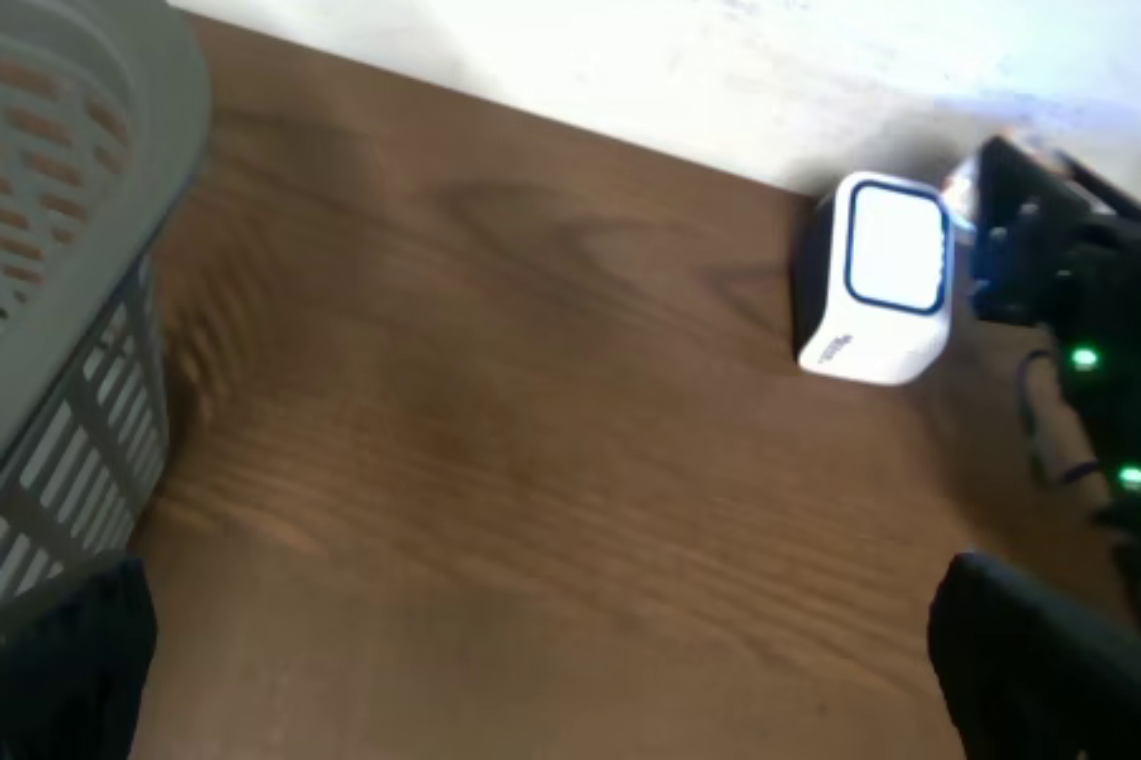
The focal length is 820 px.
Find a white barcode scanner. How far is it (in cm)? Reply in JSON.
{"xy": [874, 246], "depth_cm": 53.5}
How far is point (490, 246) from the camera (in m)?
0.565
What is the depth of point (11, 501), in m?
0.266
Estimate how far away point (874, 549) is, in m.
0.514
